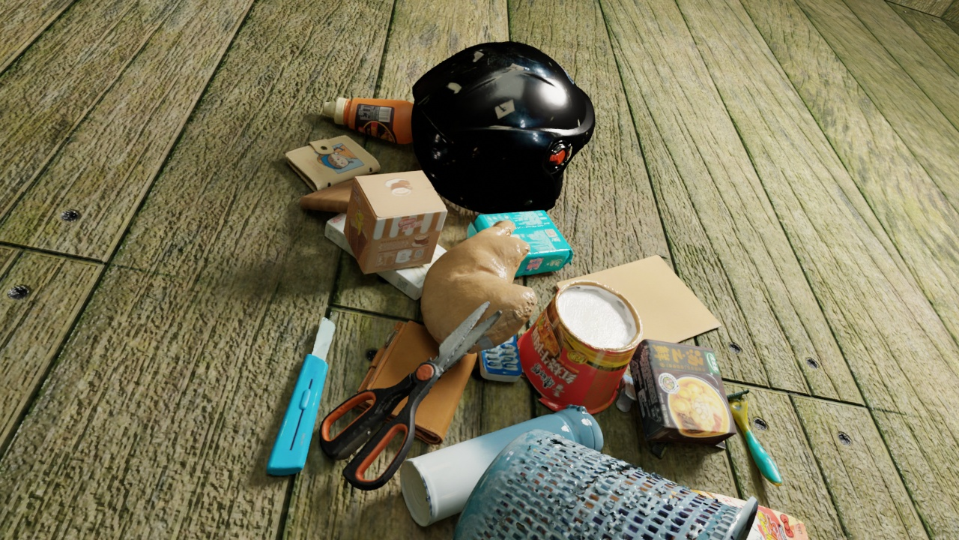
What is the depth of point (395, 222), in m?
0.804
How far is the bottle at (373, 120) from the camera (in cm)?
107.0
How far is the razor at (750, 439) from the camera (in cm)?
84.0
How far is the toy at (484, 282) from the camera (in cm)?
82.6
